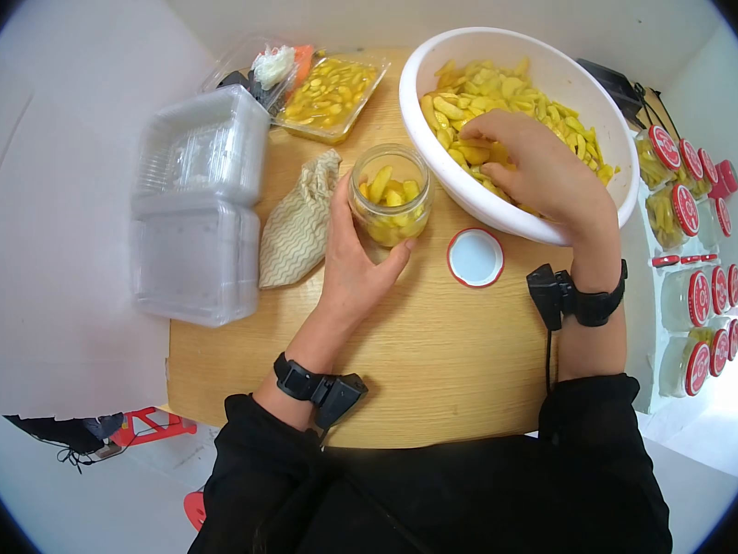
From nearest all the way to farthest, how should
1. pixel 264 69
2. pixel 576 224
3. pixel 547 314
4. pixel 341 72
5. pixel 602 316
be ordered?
pixel 576 224 < pixel 602 316 < pixel 547 314 < pixel 264 69 < pixel 341 72

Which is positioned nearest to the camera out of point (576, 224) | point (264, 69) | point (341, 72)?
point (576, 224)

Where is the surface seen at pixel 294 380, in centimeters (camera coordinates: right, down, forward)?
(-7.7, 10.8, 27.3)

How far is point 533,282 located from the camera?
23.9cm

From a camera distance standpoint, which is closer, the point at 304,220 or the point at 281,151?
the point at 304,220

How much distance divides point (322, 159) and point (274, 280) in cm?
16.7

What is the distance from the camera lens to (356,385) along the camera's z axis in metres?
0.281

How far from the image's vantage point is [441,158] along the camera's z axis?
22.4cm

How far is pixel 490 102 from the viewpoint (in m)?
0.283

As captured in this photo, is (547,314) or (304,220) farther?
(304,220)

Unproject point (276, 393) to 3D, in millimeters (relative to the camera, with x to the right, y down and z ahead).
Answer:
(-98, 125, 274)

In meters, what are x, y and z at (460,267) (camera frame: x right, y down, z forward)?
(0.110, -0.011, 0.329)

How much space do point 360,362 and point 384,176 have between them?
21.5cm

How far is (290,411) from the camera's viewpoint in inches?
10.82

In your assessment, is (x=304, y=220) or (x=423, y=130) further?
(x=304, y=220)

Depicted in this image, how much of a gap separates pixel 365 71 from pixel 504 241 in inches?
12.65

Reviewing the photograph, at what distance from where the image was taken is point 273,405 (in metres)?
0.271

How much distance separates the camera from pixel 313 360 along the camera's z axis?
280 mm

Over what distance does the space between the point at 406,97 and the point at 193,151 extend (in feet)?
0.922

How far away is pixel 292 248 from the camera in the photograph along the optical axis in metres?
0.325

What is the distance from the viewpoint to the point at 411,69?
0.243 metres

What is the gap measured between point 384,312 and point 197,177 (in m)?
0.295

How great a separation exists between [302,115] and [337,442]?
445 mm
